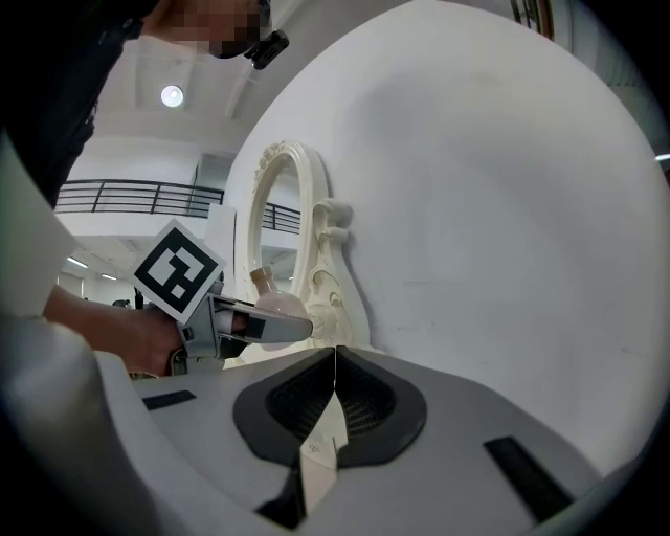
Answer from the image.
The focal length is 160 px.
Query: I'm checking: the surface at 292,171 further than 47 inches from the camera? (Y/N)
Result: N.
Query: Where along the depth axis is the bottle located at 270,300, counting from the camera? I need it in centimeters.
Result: 19.1 centimeters.
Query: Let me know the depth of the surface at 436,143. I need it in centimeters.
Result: 18.4 centimeters.
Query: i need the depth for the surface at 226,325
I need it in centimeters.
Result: 12.9 centimeters.
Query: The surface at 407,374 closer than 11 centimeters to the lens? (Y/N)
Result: Y.
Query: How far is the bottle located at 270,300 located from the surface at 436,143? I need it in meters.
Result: 0.335 meters.
